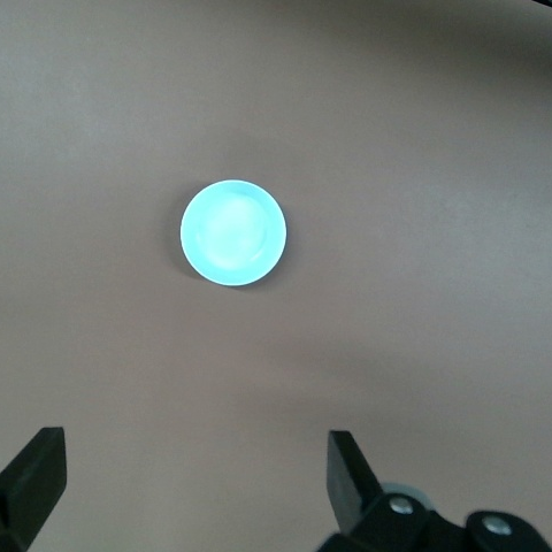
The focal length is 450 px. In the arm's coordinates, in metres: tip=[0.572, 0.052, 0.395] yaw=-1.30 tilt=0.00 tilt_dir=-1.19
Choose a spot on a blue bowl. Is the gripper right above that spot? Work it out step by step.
Blue bowl: pixel (234, 224)
Going straight down, the gripper lands at: (217, 289)
Offset right in the picture ~ 0.021 m
Offset up in the picture ~ 0.079 m
Picture right, in the arm's axes = (cos(yaw), sin(yaw)) = (cos(-1.30), sin(-1.30)) = (0.267, -0.964)
Picture up, in the arm's axes = (-sin(yaw), cos(yaw)) = (0.964, 0.267)
Move = offset right * picture right + offset up * picture up = 0.021 * (0.267, -0.964) + 0.079 * (0.964, 0.267) = (0.082, 0.001) m
New position = tip + move = (0.572, 0.052) + (0.082, 0.001) = (0.654, 0.053) m
Length of the move = sqrt(0.082**2 + 0.001**2) = 0.082 m
Lined up (within 0.02 m)? 0.082 >= 0.02, so no
